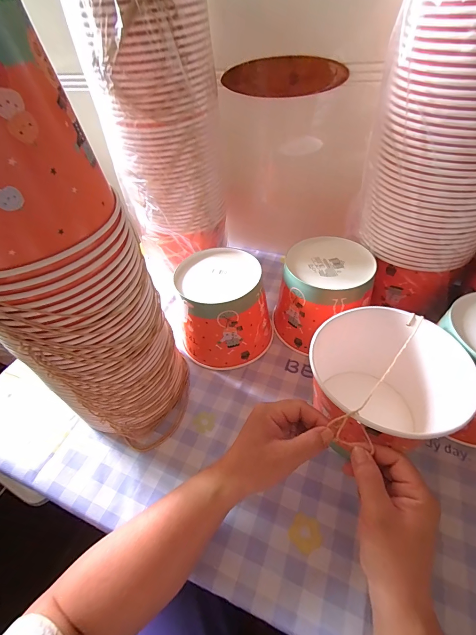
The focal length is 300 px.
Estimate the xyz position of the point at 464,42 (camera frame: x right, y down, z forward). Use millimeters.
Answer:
(197, -240, 259)

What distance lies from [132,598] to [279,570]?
5.75 inches

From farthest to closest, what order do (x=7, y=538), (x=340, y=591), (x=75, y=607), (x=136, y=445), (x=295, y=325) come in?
(x=7, y=538)
(x=295, y=325)
(x=136, y=445)
(x=340, y=591)
(x=75, y=607)

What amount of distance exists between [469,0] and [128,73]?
338 millimetres

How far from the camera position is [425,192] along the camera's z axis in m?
0.347

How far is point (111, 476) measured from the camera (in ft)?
1.263

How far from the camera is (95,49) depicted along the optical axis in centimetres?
34.5

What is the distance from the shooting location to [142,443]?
408 mm

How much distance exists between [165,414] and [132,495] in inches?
4.15

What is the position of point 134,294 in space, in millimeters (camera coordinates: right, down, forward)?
(-107, -24, 310)

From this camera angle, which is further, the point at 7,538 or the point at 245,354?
the point at 7,538

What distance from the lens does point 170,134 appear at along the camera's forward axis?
0.405 metres

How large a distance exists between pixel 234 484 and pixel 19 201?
286mm

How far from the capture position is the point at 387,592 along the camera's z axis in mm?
230

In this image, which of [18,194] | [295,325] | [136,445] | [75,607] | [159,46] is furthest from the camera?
[295,325]

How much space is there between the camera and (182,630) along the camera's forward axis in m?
0.384

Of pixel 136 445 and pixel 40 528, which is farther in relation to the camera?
pixel 40 528

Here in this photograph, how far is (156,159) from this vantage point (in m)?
0.414

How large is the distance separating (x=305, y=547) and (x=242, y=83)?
0.654m

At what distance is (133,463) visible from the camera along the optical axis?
39.4cm

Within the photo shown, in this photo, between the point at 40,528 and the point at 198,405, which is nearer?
the point at 198,405

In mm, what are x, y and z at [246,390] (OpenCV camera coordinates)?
(13, 112, 457)

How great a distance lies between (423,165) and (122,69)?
365 mm
